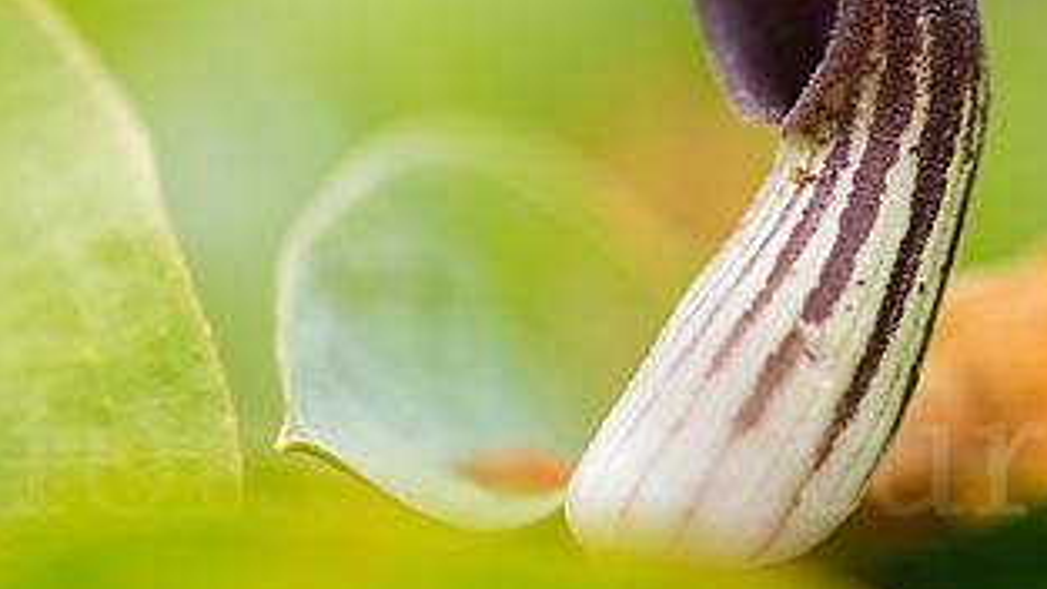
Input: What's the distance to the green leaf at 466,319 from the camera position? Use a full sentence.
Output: The green leaf at 466,319 sits 19.9 centimetres from the camera.
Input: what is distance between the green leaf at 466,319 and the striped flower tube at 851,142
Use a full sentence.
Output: The actual distance between the green leaf at 466,319 and the striped flower tube at 851,142 is close to 4.9 centimetres.
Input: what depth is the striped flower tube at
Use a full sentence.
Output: From where the picture was taken, the striped flower tube is about 15.5 centimetres away.
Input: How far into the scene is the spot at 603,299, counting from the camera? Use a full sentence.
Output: The spot at 603,299 sits 21.6 centimetres from the camera.
